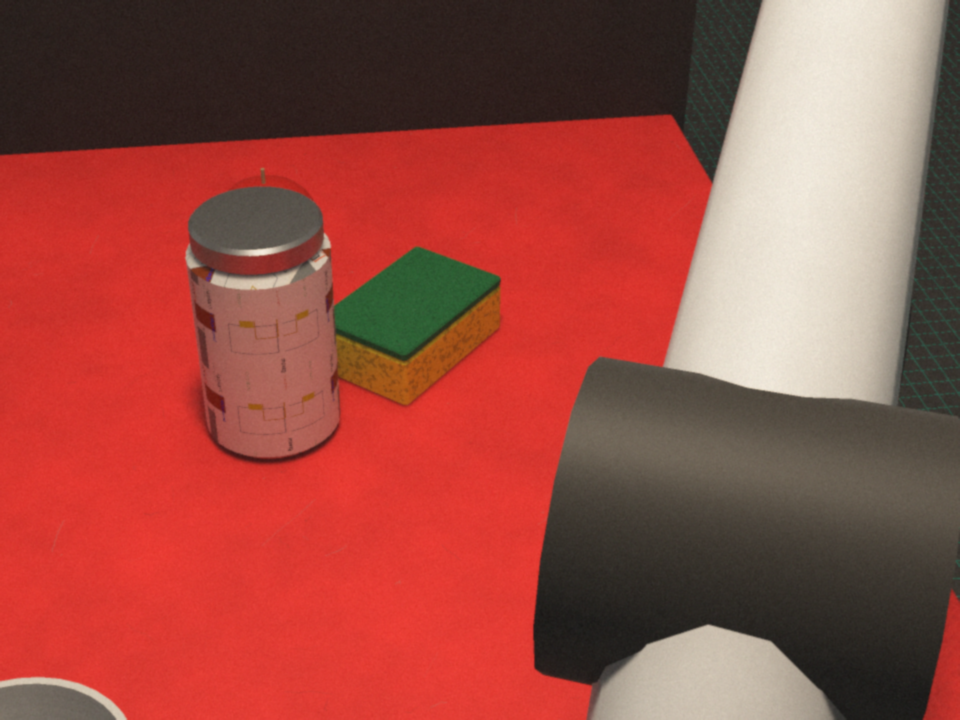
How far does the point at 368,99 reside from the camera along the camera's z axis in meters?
1.09

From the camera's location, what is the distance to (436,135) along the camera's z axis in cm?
110.2

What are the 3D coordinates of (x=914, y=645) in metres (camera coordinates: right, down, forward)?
(0.098, 0.064, 0.320)

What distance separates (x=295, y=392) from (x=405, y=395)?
0.08 metres

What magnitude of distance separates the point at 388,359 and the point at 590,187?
11.49 inches

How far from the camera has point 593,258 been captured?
3.141 feet

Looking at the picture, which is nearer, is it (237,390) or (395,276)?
(237,390)

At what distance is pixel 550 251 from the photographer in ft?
3.16

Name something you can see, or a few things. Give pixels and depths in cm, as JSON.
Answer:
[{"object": "sponge", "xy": [414, 323], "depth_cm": 82.5}]

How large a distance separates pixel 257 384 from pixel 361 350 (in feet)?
0.29

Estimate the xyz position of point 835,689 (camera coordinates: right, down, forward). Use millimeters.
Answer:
(82, 76, 329)

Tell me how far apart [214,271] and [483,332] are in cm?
20.7

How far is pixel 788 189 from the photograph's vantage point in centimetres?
41.2

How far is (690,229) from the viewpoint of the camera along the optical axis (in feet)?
3.25

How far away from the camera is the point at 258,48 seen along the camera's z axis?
1.05 m

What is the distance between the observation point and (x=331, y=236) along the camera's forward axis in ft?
3.21

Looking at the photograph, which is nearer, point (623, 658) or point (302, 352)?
point (623, 658)

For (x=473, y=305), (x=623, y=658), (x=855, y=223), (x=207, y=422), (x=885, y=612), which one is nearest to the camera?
(x=885, y=612)
